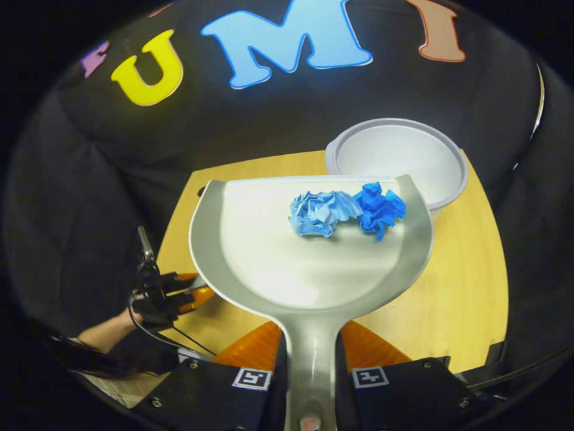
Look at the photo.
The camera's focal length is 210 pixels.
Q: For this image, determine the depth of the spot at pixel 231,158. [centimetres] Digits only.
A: 73.3
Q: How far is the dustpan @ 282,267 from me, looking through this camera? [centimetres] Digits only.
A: 16.0
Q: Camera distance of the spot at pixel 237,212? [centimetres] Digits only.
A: 19.0
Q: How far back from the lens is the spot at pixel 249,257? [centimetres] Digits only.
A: 16.7
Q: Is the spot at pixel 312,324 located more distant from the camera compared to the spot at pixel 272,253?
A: no
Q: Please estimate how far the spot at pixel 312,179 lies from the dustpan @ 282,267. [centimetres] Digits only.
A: 9.3
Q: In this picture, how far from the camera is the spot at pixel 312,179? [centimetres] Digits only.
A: 19.2
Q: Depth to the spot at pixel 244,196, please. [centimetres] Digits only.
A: 19.6
